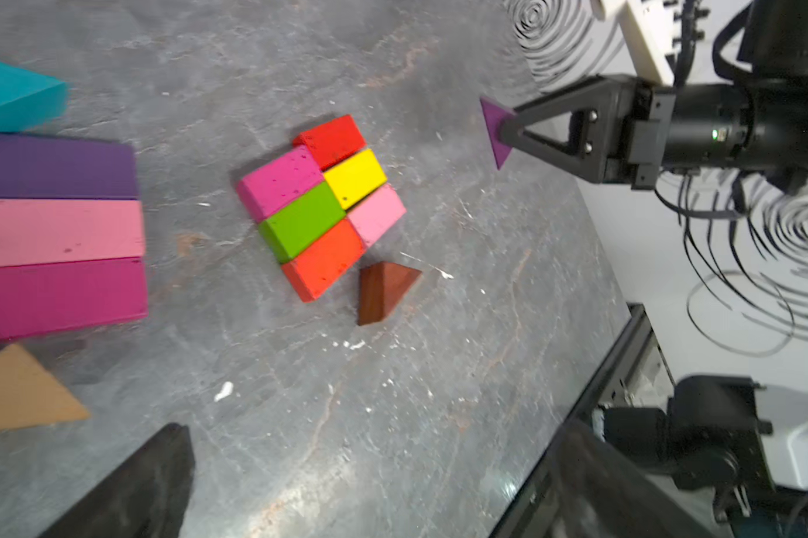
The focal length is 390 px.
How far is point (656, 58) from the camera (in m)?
0.261
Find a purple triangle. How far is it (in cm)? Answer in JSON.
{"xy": [497, 114], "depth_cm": 30.7}
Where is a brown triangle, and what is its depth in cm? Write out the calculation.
Position in the image: (387, 279)
Edges: (388, 315), (391, 263)
Span in the image = sqrt((391 - 388)^2 + (315 - 263)^2) = 52 px
Actual span ≈ 3.5 cm
Depth = focal length * actual span / span in the image = 390 * 3.5 / 52 = 26.2 cm
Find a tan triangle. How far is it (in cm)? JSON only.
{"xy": [9, 396], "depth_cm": 14.7}
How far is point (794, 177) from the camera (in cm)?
26.7
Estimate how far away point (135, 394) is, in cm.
19.5
